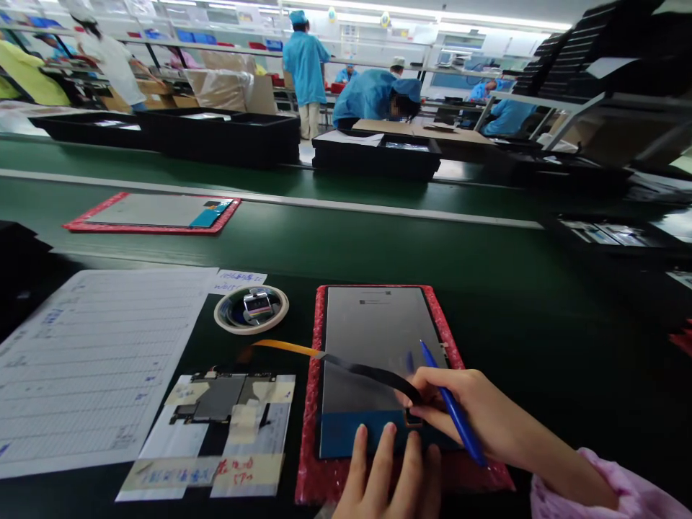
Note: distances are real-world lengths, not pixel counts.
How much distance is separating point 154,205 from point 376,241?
57.3 cm

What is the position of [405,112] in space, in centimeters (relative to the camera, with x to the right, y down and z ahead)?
(48.0, -155.2, 180.0)

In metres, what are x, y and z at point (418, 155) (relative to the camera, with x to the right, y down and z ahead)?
(0.241, -0.460, 0.747)

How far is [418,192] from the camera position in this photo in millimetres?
830

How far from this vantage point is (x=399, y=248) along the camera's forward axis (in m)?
0.555

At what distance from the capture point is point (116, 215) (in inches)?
21.61

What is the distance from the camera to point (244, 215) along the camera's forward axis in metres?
0.570

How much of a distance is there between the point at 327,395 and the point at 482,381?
163 millimetres

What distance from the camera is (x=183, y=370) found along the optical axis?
10.65 inches

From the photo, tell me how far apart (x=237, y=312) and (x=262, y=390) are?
14.3cm

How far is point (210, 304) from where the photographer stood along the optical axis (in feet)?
1.142

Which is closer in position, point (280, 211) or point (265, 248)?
point (265, 248)

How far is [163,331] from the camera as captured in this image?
31.1 cm

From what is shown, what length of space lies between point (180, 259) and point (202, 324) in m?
0.209

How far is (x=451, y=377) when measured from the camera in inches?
8.06

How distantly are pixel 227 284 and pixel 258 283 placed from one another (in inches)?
1.97

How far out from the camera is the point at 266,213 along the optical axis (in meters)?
0.576

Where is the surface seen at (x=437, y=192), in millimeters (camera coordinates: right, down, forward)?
(350, -340, 853)

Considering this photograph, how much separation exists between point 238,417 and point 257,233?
0.428 m
